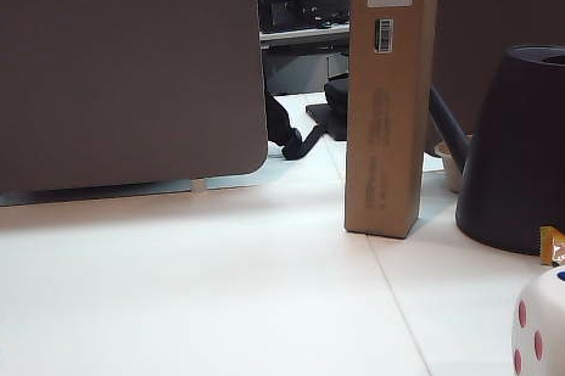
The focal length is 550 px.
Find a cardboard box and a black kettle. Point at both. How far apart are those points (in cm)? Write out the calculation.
Cardboard box: at (392, 7), depth ≈ 49.2 cm
Black kettle: at (538, 163), depth ≈ 49.3 cm
Difference in the image plane ≈ 18.9 cm
Depth difference = 49.3 − 49.2 = 0.1 cm
Distance = √(difference in the image plane² + depth difference²) = √(18.9² + 0.1²) = 18.9 cm
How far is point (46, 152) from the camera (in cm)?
73.8
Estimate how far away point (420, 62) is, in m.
0.51
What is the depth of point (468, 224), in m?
0.57
